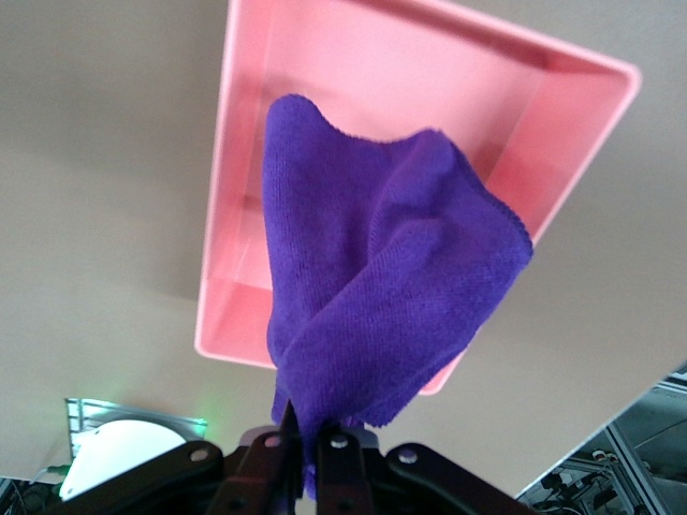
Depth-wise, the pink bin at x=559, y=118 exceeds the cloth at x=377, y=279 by 17.4 cm.
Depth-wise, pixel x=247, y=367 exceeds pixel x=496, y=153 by 16.6 cm.
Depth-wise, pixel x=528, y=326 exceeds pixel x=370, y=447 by 37.6 cm.
